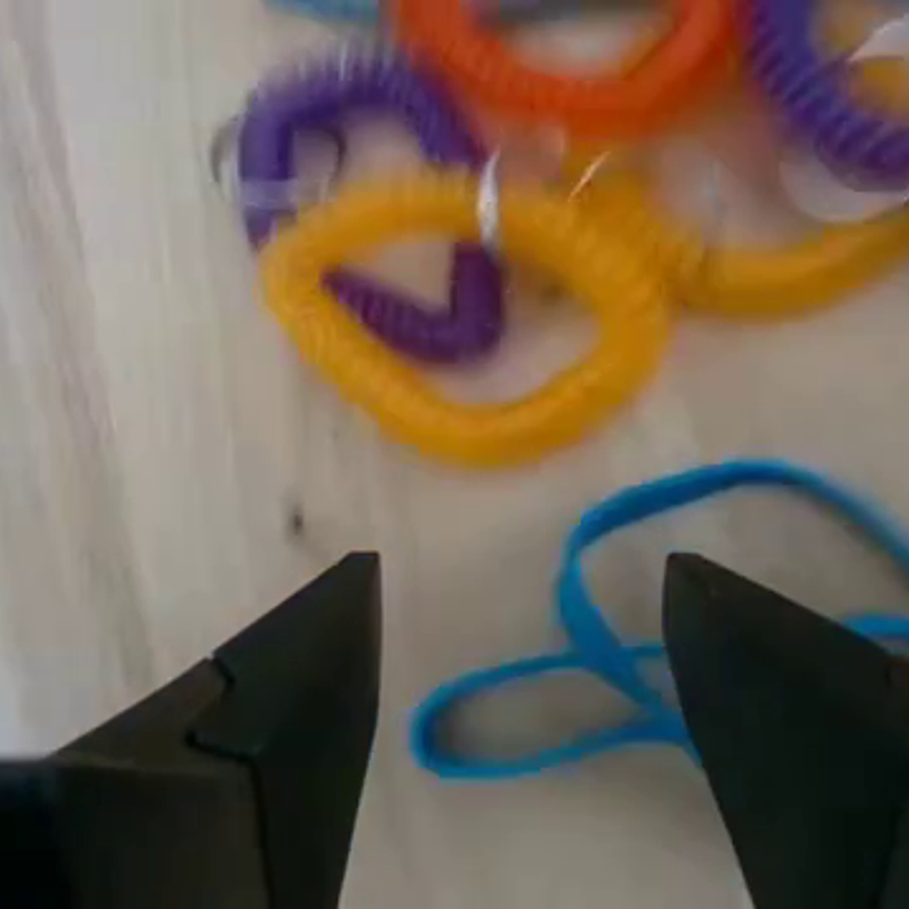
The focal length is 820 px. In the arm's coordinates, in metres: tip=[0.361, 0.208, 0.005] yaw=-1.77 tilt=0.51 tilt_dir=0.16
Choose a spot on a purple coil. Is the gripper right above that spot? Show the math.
Purple coil: pixel (354, 84)
Spot straight below the gripper: (545, 582)
Offset right in the image ~ -0.028 m
Offset up in the image ~ 0.079 m
Image right, in the arm's axes = (cos(yaw), sin(yaw)) = (cos(-1.77), sin(-1.77)) = (-0.198, -0.980)
Image up, in the arm's axes = (-sin(yaw), cos(yaw)) = (0.980, -0.198)
Move = offset right * image right + offset up * image up = -0.028 * (-0.198, -0.980) + 0.079 * (0.980, -0.198) = (0.083, 0.012) m
Goal = tip + move = (0.361, 0.208) + (0.083, 0.012) = (0.444, 0.220) m
Length of the move = sqrt(0.083**2 + 0.012**2) = 0.084 m
Lined up (within 0.02 m)? 0.084 >= 0.02, so no
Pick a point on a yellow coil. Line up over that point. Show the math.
Yellow coil: pixel (468, 433)
Spot straight below the gripper: (545, 582)
Offset right in the image ~ -0.011 m
Offset up in the image ~ 0.022 m
Image right, in the arm's axes = (cos(yaw), sin(yaw)) = (cos(-1.77), sin(-1.77)) = (-0.198, -0.980)
Image up, in the arm's axes = (-sin(yaw), cos(yaw)) = (0.980, -0.198)
Move = offset right * image right + offset up * image up = -0.011 * (-0.198, -0.980) + 0.022 * (0.980, -0.198) = (0.024, 0.006) m
Goal = tip + move = (0.361, 0.208) + (0.024, 0.006) = (0.385, 0.214) m
Length of the move = sqrt(0.024**2 + 0.006**2) = 0.025 m
Lined up to begin with (within 0.02 m)? 0.025 >= 0.02, so no
